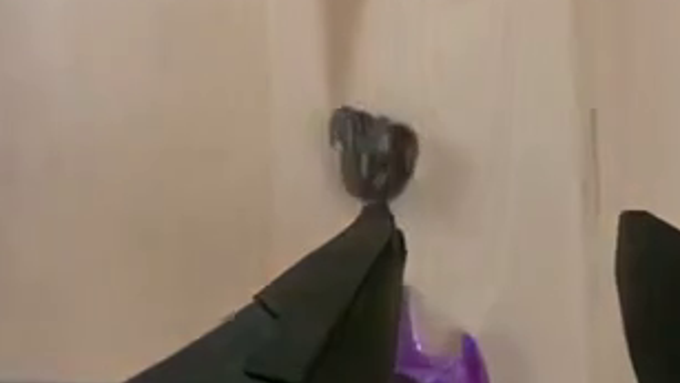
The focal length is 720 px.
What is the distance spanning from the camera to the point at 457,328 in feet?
0.618

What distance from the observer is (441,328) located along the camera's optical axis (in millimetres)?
187

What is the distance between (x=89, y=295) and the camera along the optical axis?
0.165m

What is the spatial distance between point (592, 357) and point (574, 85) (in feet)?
0.255

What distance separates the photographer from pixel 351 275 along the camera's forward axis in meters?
0.081

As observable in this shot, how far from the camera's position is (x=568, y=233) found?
197 mm

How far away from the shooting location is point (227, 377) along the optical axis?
6.2 centimetres

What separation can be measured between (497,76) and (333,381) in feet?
0.462

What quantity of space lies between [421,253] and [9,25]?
107mm

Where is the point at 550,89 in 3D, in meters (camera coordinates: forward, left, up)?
(0.196, -0.060, 0.029)

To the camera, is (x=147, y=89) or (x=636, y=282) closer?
(x=636, y=282)

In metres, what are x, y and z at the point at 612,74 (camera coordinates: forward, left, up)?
(0.201, -0.081, 0.034)

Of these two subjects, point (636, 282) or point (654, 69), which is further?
point (654, 69)

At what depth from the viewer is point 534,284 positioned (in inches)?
7.65

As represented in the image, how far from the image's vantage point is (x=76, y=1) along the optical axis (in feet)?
0.538

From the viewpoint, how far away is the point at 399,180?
0.601 ft

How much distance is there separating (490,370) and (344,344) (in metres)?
0.132

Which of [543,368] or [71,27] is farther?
[543,368]

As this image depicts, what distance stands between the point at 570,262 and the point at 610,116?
44 mm

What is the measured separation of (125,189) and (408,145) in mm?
67

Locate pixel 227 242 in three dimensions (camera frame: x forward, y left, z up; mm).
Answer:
(173, 25, -11)

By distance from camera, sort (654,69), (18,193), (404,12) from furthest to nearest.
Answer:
1. (654,69)
2. (404,12)
3. (18,193)

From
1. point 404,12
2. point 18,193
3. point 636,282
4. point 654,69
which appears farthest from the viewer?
point 654,69
